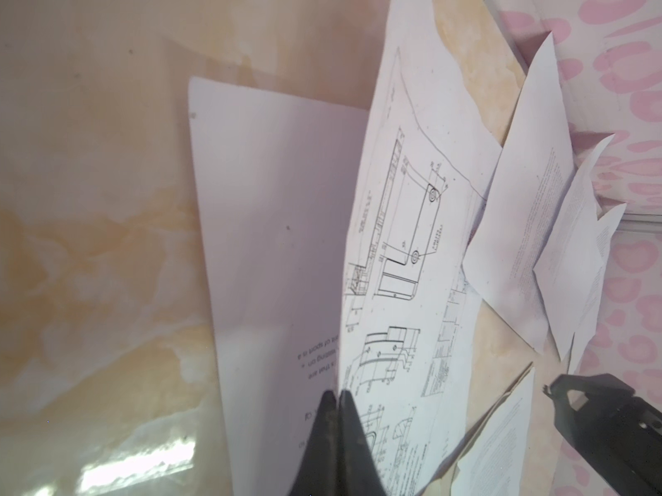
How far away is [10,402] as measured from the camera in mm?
74

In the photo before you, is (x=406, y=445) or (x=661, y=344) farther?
(x=661, y=344)

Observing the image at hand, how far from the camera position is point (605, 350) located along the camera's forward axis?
0.62 m

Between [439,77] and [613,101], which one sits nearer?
[439,77]

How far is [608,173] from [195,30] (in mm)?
611

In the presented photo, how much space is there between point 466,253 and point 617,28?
0.21 metres

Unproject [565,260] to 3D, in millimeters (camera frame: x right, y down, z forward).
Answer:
(332, 17, 385)

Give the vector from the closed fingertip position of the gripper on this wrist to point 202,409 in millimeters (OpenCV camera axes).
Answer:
(-49, 6, 11)

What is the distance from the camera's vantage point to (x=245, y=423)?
0.12 meters

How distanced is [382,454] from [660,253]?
2.587 feet

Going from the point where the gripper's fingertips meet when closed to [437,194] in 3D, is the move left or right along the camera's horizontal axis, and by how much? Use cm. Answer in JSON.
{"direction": "right", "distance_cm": 6.6}

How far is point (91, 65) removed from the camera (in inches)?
2.90

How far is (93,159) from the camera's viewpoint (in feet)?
0.25

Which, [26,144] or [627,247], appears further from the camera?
[627,247]

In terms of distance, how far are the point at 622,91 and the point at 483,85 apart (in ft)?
0.69

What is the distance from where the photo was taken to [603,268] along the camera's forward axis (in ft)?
1.88

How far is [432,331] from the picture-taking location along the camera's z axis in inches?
7.68

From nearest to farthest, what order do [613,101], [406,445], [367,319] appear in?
[367,319], [406,445], [613,101]

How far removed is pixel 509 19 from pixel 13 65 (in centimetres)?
29.9

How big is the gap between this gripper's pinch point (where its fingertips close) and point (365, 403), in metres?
0.08

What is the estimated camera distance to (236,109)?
97 millimetres

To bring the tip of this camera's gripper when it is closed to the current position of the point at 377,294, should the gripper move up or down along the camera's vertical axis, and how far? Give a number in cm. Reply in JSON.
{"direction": "up", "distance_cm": 2.7}

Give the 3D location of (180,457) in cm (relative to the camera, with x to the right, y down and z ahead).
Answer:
(-5.5, 7.1, 10.3)

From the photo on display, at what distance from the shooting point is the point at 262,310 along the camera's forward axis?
0.374 ft

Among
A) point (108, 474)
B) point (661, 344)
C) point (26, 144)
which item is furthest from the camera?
point (661, 344)

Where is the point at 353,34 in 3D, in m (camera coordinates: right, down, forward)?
(0.010, -0.087, 0.120)
